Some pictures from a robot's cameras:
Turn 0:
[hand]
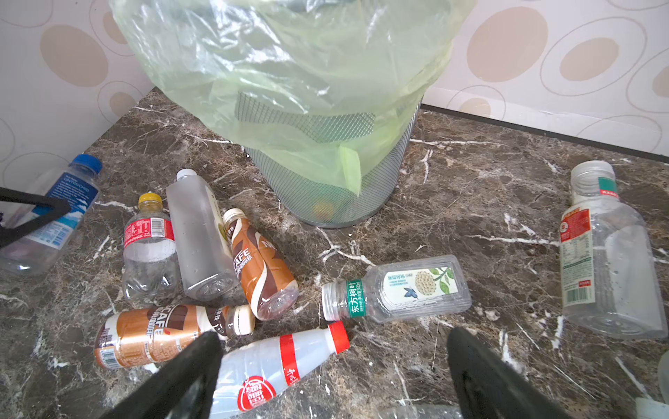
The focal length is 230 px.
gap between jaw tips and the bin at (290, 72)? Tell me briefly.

4.7in away.

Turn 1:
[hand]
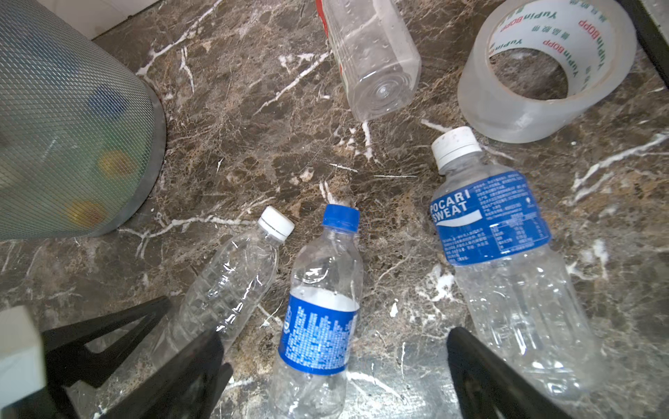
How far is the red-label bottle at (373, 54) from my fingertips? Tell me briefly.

Around 7.3in to the red-label bottle at (373, 54).

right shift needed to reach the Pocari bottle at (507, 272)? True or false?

True

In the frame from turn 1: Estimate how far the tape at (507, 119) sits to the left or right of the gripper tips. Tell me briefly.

Estimate: 5.3in right.

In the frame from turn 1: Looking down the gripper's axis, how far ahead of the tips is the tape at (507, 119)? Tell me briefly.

About 4.9in along the axis.

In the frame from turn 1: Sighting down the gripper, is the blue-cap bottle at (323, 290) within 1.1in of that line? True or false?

False

